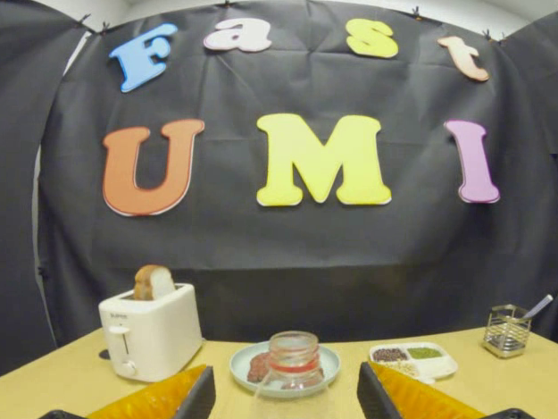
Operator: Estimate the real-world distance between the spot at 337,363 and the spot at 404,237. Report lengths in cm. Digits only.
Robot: 39.9
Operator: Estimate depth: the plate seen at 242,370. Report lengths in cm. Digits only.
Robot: 43.8
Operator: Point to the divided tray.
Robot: 416,358
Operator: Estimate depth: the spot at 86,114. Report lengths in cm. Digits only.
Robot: 75.6
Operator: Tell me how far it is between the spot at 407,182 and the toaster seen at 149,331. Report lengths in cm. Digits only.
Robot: 70.6
